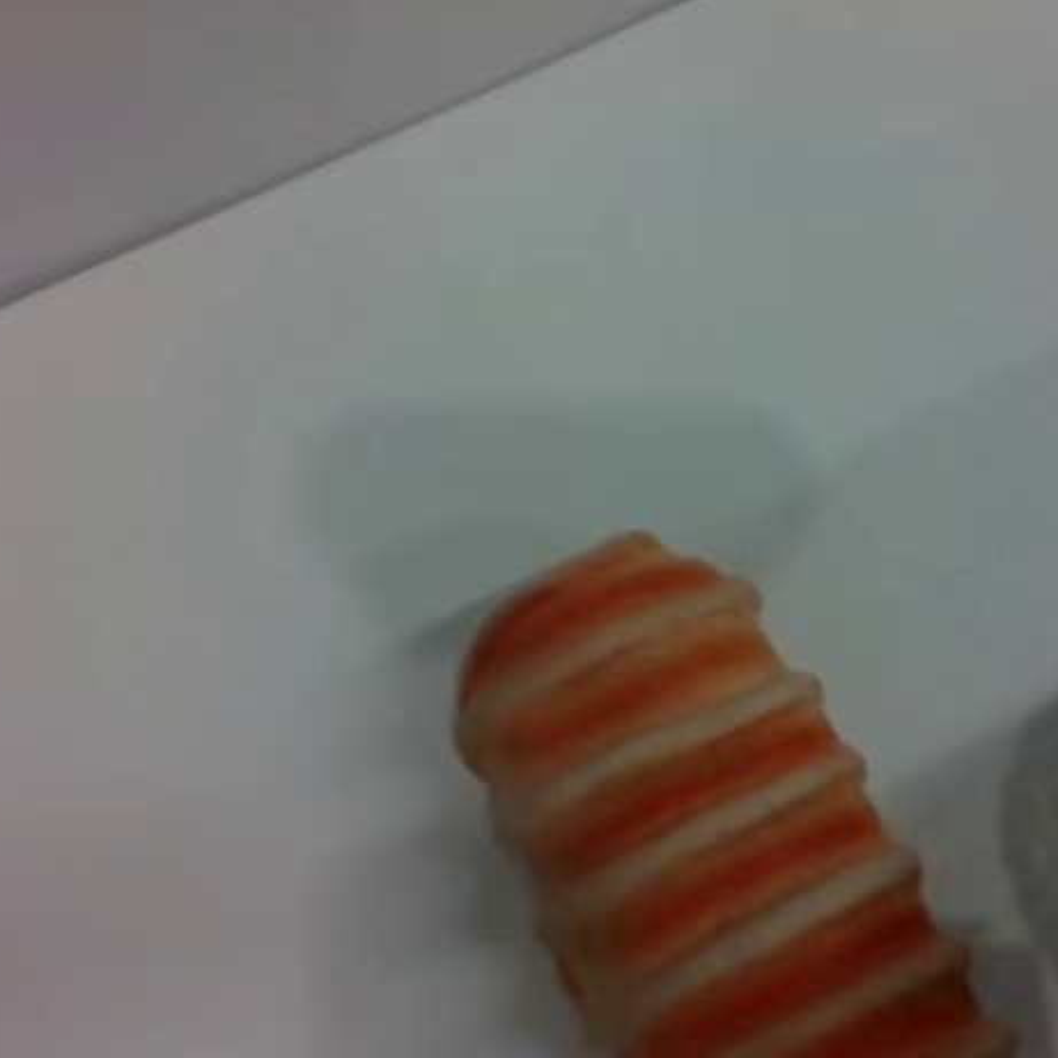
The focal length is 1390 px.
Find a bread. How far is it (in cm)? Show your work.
Position in the image: (733, 903)
Edge pixels: (547, 938), (861, 769)
Size in the image = √((861 - 547)² + (938 - 769)²) = 357 px
Real size ≈ 6.1 cm
Distance from the camera = focal length × real size / size in the image = 1390 × 6.1 / 357 = 23.8 cm
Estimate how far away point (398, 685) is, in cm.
28.6
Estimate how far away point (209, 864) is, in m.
0.275
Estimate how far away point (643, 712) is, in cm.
23.8
